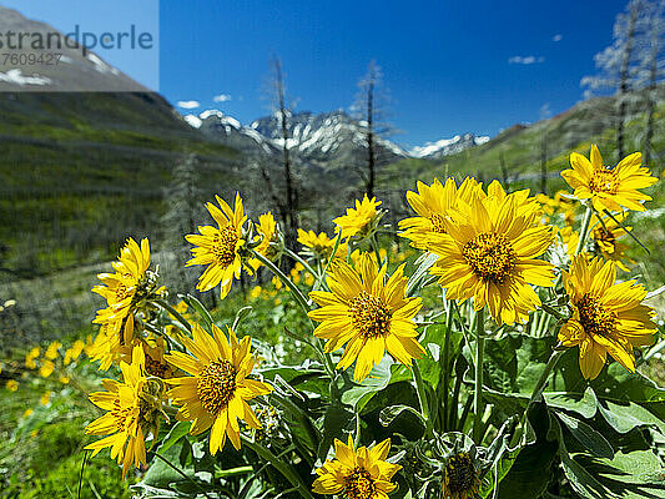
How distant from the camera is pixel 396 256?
185 inches

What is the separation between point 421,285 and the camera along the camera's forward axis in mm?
1017

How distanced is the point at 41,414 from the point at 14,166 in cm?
7914

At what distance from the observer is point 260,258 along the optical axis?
1177 mm

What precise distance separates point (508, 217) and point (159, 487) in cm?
137

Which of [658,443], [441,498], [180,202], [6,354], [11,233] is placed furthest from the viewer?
[11,233]

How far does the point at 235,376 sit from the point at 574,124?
21.2 meters

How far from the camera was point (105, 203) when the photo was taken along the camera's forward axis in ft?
202

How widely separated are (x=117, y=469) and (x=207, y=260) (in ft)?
7.02

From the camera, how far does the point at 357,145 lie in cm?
1299

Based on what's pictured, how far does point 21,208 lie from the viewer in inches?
2245

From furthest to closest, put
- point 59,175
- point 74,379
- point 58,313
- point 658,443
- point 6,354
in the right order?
point 59,175, point 58,313, point 6,354, point 74,379, point 658,443

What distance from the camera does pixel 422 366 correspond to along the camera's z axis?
121cm

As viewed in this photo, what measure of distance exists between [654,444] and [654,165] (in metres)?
23.3

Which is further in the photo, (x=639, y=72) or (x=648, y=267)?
(x=639, y=72)

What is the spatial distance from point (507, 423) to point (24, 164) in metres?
83.5

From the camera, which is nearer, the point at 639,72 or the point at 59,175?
the point at 639,72

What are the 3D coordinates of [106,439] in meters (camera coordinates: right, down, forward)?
(-0.56, 0.47, 0.97)

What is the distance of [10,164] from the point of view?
211 feet

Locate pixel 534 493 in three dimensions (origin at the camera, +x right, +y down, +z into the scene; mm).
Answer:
(545, 656, 1020)

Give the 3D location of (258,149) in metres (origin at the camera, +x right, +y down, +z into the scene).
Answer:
(-2.86, -3.92, 15.18)

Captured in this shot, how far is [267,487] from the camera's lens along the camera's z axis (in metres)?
1.27

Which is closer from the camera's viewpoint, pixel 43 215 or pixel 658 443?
pixel 658 443
